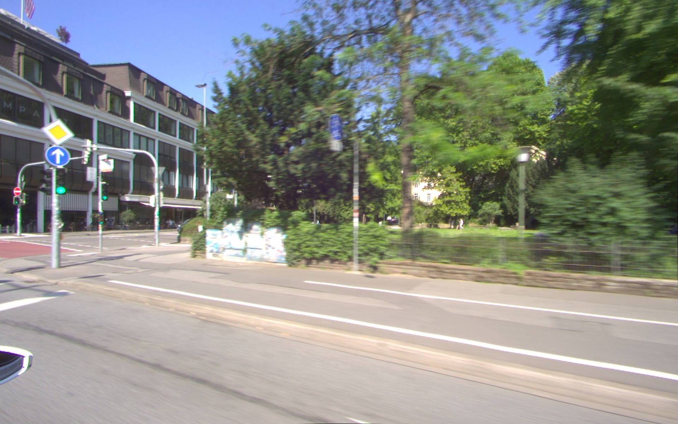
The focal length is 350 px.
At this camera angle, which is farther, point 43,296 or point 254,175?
point 254,175

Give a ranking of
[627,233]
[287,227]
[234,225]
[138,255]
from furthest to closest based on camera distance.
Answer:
1. [138,255]
2. [234,225]
3. [287,227]
4. [627,233]

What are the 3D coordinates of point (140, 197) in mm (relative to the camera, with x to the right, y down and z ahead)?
(-22079, -2250, 38514)

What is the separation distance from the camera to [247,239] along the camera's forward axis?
11759 mm

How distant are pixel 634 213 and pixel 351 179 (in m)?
6.98

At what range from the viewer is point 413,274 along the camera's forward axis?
870 centimetres

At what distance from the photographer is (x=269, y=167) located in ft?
30.8

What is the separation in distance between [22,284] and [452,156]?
34.0ft

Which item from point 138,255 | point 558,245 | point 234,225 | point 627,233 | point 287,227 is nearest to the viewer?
point 627,233

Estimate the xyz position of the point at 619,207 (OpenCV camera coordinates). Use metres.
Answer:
(5.46, -0.20, 6.76)

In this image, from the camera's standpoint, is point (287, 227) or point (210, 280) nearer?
point (210, 280)

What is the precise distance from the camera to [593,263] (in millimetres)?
7314

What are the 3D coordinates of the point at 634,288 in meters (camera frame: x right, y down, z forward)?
(5.56, 1.27, 6.53)

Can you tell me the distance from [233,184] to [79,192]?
2974cm

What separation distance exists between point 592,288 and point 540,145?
75.7m

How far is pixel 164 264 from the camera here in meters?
11.3

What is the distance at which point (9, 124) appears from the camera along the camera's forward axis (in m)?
26.2

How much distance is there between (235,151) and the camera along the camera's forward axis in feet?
32.0

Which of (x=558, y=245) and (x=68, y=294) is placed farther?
(x=558, y=245)

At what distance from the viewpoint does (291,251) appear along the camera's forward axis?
34.8 ft

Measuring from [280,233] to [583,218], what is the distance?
787 centimetres

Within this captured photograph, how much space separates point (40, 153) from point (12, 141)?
2.20 m

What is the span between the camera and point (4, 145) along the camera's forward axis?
26.3 metres
